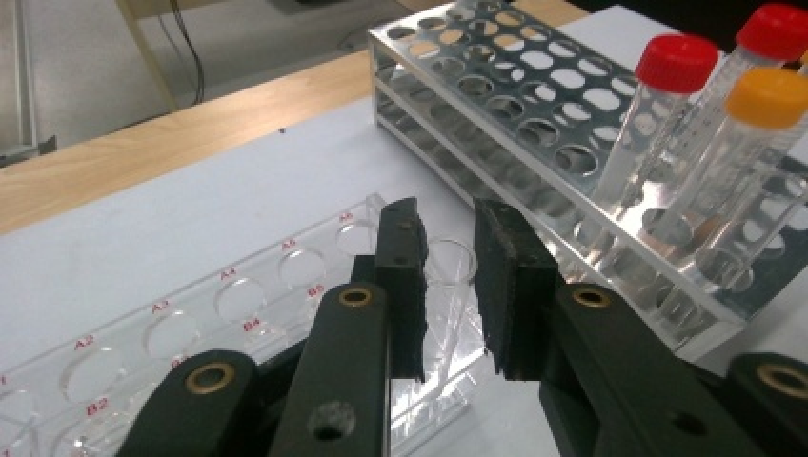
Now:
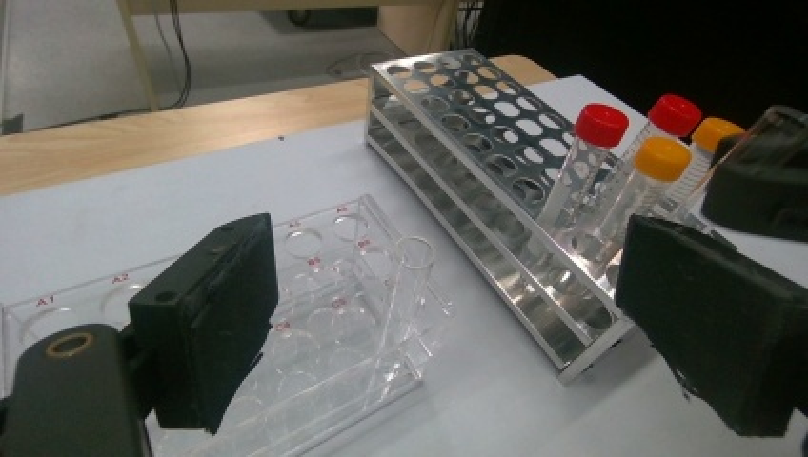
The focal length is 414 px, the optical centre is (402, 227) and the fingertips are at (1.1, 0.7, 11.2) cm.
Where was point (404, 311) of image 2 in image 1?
[441, 343]
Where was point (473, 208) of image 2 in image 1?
[508, 187]
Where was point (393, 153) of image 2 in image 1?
[408, 130]
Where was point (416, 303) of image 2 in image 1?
[454, 330]
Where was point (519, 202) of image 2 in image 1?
[566, 177]
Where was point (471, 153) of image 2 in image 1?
[498, 121]
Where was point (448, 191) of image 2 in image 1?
[475, 169]
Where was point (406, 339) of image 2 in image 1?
[451, 377]
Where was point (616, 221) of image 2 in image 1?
[700, 188]
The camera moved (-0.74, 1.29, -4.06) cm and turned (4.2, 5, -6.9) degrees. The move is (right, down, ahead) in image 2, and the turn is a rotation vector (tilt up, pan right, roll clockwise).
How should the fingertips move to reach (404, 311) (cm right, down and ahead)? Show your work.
Same point in image 1: (441, 343)
Lens distortion: small
With the camera's turn undone = (441, 343) rotated by (-4.2, -5, 6.9) degrees = (389, 378)
Disparity in y = 378 - 311 = 67 px
Pixels from centre = 378 - 227 = 151 px
Depth = (focal length * move down - pixels from centre * move ahead) / disparity = (414 * 1.29 - 151 * (-4.06)) / 67 = (534.06 - (-613.06)) / 67 = 1147.12 / 67 = 17.1 cm
Right of the camera = (x - centre x) * depth / focal length = (404 - 402) * 17.1 / 414 = 0.1 cm
Down from the camera = (y - centre y) * depth / focal length = (311 - 227) * 17.1 / 414 = 3.5 cm
From the fingertips = (right, down, depth) - fingertips = (0.1, 3.5, 17.1) - (1.1, 0.7, 11.2) = (-1.0, 2.8, 5.9) cm
Would closing now pinch that exact spot? no
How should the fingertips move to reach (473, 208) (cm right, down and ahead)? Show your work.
Same point in image 1: (508, 187)
Lens distortion: small
With the camera's turn undone = (508, 187) rotated by (-4.2, -5, 6.9) degrees = (472, 228)
Disparity in y = 228 - 208 = 20 px
Pixels from centre = 228 - 227 = 1 px
Depth = (focal length * move down - pixels from centre * move ahead) / disparity = (414 * 1.29 - 1 * (-4.06)) / 20 = (534.06 - (-4.06)) / 20 = 538.12 / 20 = 26.9 cm
Right of the camera = (x - centre x) * depth / focal length = (473 - 402) * 26.9 / 414 = 4.6 cm
Down from the camera = (y - centre y) * depth / focal length = (208 - 227) * 26.9 / 414 = -1.2 cm
From the fingertips = (right, down, depth) - fingertips = (4.6, -1.2, 26.9) - (1.1, 0.7, 11.2) = (3.5, -1.9, 15.7) cm
Would closing now pinch that exact spot? no
